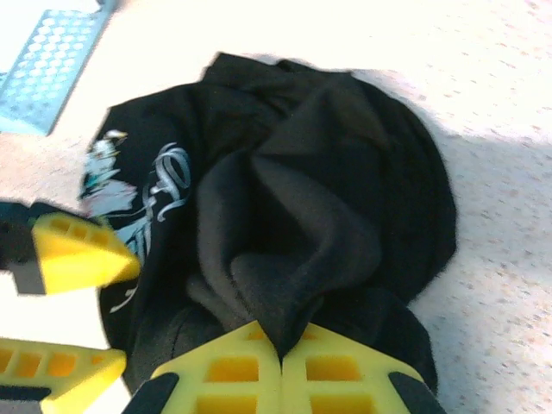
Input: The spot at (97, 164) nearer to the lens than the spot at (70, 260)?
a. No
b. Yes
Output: a. No
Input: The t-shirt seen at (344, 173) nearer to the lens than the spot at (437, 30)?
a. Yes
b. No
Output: a. Yes
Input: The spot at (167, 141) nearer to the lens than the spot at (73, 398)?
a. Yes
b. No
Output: b. No
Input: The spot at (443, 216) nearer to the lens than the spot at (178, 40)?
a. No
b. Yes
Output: b. Yes
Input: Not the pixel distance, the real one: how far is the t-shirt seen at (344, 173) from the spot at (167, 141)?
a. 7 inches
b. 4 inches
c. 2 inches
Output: a. 7 inches
